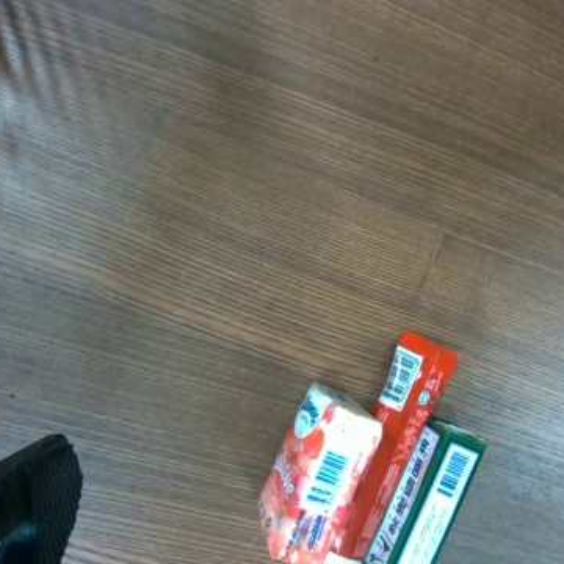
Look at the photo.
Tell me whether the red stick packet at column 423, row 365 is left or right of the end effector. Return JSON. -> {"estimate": "right"}
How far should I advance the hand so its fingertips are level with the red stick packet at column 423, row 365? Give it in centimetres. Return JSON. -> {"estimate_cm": 16.2}
